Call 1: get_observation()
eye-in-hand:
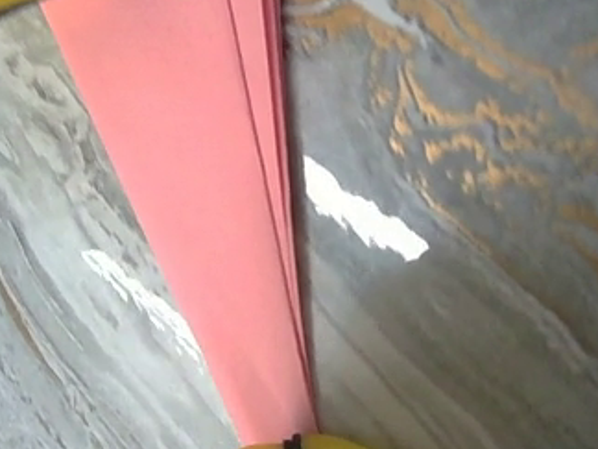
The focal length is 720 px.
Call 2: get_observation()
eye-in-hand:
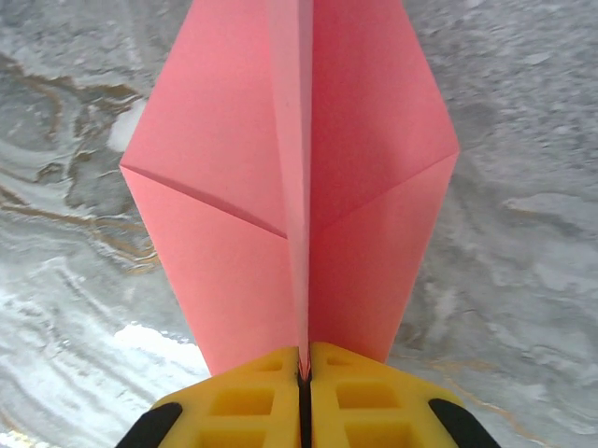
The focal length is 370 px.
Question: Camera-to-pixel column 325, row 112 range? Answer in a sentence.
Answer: The z-distance from the camera to pixel column 325, row 112 is 8.7cm.

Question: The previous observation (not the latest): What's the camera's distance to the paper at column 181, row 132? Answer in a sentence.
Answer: As far as I can tell, the paper at column 181, row 132 is 8.8cm from the camera.

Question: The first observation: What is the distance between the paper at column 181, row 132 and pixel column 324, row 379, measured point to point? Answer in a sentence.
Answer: The 3D distance between the paper at column 181, row 132 and pixel column 324, row 379 comes to 3.5cm.

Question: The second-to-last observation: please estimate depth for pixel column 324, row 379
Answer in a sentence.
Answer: Pixel column 324, row 379 has a depth from the camera of 9.1cm.

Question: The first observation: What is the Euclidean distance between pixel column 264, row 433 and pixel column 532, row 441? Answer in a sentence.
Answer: Going straight from pixel column 264, row 433 to pixel column 532, row 441 covers 3.6cm.

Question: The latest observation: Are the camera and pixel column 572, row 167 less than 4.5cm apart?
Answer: no

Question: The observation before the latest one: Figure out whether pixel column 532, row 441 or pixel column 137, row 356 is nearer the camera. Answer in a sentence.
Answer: In the comparison between pixel column 137, row 356 and pixel column 532, row 441, the closer to the camera is pixel column 532, row 441.

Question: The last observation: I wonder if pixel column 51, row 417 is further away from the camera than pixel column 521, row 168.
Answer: yes

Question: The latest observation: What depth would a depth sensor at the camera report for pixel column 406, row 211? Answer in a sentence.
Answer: The photo places pixel column 406, row 211 at a depth of 9.2cm.

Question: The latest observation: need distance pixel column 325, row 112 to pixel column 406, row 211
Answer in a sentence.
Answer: A straight line from pixel column 325, row 112 to pixel column 406, row 211 would be 3.2cm long.

